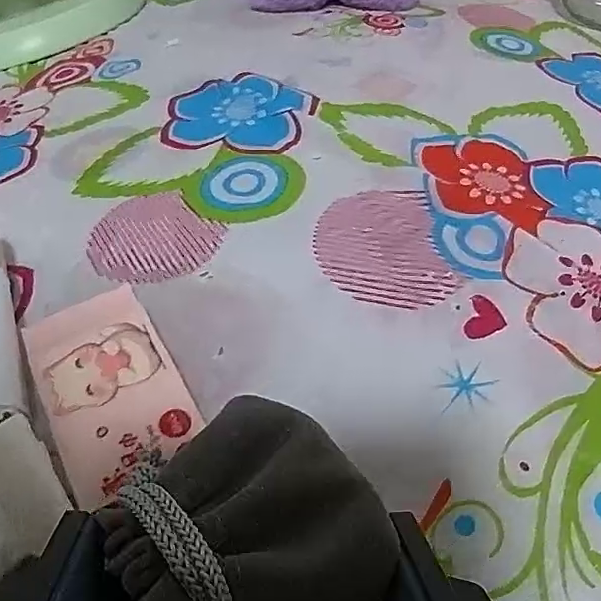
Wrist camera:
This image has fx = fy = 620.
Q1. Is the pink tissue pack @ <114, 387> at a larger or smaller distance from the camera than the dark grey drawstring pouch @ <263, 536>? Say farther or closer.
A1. farther

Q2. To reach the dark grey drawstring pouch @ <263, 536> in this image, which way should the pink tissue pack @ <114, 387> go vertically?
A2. down

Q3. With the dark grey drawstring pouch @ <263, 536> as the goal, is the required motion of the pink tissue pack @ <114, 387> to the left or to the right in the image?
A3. right

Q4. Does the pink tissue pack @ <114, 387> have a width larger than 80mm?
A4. nope

